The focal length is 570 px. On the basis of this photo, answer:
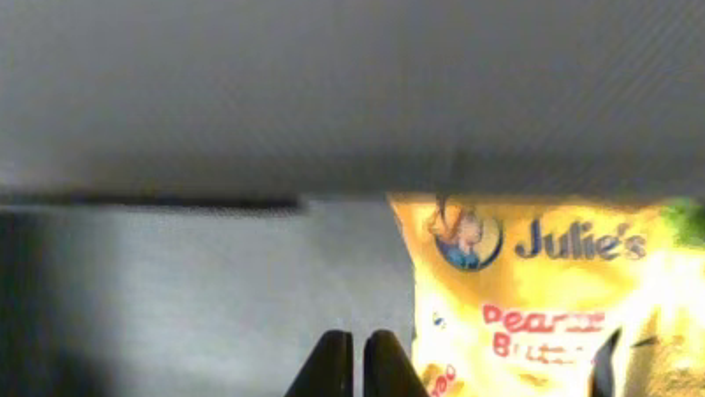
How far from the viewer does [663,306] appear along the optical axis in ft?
0.341

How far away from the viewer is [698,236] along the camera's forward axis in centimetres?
9.8

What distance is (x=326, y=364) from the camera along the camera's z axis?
0.265ft

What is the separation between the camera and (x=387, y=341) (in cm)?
8.9

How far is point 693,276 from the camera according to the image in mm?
100

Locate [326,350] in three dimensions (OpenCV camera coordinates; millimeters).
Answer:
(-4, 22, 85)

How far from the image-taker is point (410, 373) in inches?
3.06

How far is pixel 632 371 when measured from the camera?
0.110m

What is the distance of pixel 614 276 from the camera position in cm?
9.8

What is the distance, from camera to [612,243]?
0.098 m
